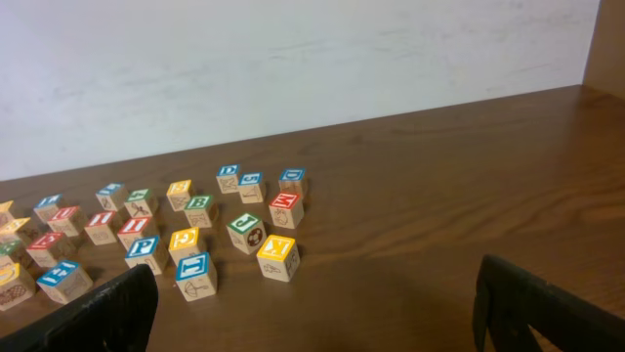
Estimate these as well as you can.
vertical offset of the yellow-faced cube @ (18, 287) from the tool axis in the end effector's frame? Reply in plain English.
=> The TCP, moving up or down in the gripper frame to center on the yellow-faced cube @ (18, 287), needs to go 18 cm down.
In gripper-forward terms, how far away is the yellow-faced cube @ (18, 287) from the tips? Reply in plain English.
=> Counting only the direction the gripper points, the yellow-faced cube @ (18, 287) is ahead of the jaw tips by 18 cm.
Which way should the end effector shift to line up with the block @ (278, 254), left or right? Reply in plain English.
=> For alignment with the block @ (278, 254), the direction of travel is left.
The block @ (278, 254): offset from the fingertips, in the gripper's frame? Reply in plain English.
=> The fingertips will meet the block @ (278, 254) after a gripper-frame move of 3 cm left, 12 cm down and 17 cm forward.
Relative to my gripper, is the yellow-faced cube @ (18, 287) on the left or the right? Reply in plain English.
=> Horizontally, the yellow-faced cube @ (18, 287) is offset from the gripper to the left.
